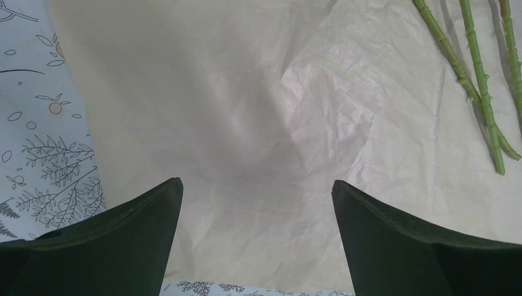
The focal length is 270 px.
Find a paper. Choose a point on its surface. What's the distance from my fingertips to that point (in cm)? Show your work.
Where the fingertips would meet: pixel (258, 184), depth ≈ 14.9 cm
Paper: pixel (258, 98), depth ≈ 19.0 cm
Forward = object depth - fingertip depth = 19.0 - 14.9 = 4.1 cm
Right of the fingertips ≈ -0.1 cm
Down from the fingertips ≈ -5.6 cm
Straight-line distance = sqrt(forward^2 + right^2 + down^2) = sqrt(4.1^2 + (-0.1)^2 + (-5.6)^2) = 6.9 cm
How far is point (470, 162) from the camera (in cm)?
21.5
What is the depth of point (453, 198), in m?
0.222
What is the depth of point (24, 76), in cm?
17.6
